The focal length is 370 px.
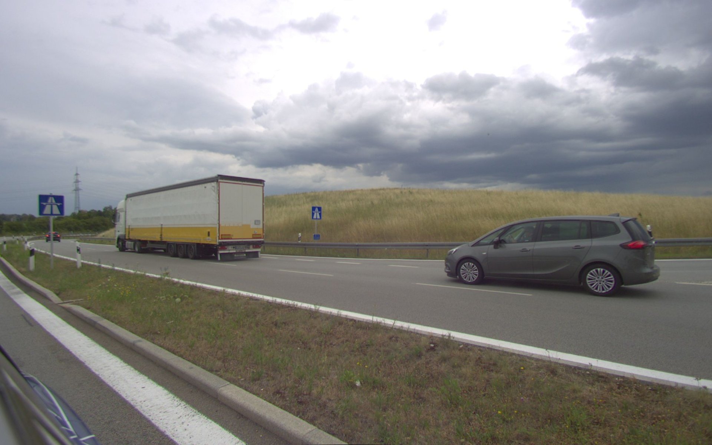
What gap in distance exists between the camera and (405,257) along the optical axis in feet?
60.5

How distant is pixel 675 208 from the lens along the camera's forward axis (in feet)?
78.8

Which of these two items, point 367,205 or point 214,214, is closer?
point 214,214

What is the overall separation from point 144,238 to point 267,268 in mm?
13225

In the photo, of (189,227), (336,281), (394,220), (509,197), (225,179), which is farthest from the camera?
(509,197)

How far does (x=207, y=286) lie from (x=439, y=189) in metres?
40.8

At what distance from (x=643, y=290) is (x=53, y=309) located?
36.3 feet

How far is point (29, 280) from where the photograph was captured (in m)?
11.0

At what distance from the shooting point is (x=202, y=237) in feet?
60.0

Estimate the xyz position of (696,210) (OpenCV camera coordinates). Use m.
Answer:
(21.14, -0.67, 22.60)

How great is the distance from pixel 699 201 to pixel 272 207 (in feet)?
104

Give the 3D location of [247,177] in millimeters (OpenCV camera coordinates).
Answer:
(-4862, -2017, 17562)

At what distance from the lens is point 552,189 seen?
41.5 m

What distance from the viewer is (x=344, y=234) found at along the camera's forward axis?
28318 mm

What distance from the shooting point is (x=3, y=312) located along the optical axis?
6.80 meters

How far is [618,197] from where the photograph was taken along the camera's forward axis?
32.1 meters

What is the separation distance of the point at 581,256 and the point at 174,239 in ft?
64.2

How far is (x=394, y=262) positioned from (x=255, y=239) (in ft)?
22.1

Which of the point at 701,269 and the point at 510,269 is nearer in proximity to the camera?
the point at 701,269

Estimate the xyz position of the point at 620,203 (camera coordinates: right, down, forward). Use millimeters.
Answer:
(20504, -1344, 28100)

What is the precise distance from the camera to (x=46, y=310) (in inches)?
272

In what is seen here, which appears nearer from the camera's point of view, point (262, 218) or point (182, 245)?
point (262, 218)

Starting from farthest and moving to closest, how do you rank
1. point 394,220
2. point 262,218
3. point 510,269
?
point 394,220 → point 262,218 → point 510,269
